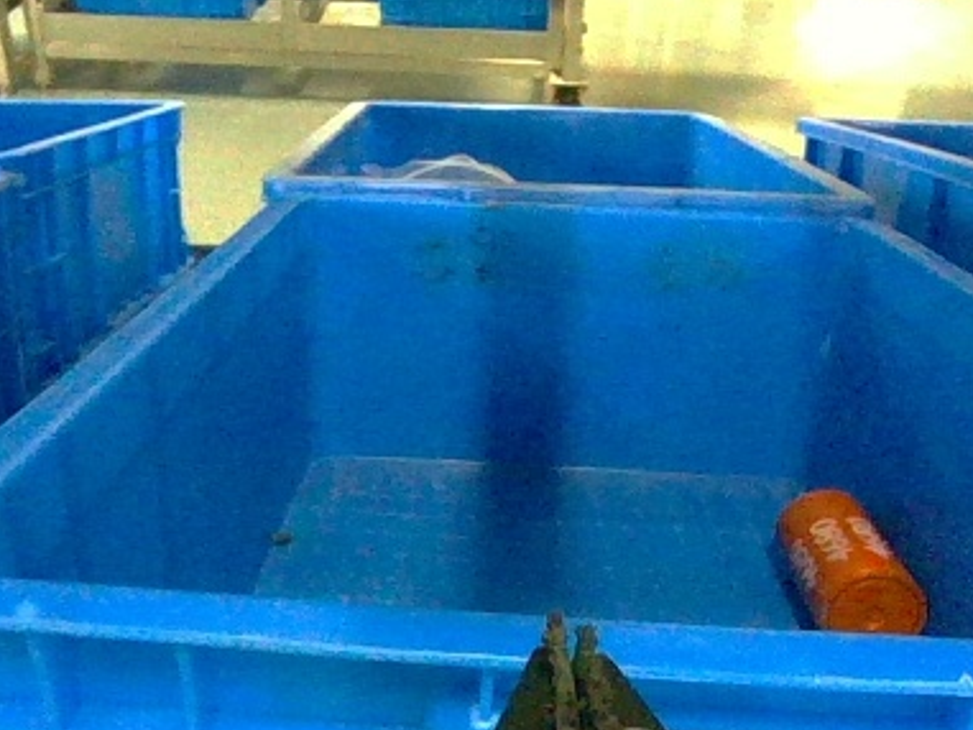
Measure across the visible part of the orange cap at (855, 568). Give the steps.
Physical span ≈ 4.3 cm
Edges: (806, 603), (889, 544)
Apparent span = √((889 - 806)² + (603 - 544)²) = 102 px
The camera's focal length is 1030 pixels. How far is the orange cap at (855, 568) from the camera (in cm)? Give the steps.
Distance from the camera = focal length × physical span / apparent span = 1030 × 4.3 / 102 = 43.4 cm
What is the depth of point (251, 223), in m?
0.492
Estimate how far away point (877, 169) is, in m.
0.821
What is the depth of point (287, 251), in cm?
52.3
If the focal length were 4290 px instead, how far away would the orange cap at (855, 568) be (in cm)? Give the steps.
Distance from the camera = focal length × physical span / apparent span = 4290 × 4.3 / 102 = 180.9 cm
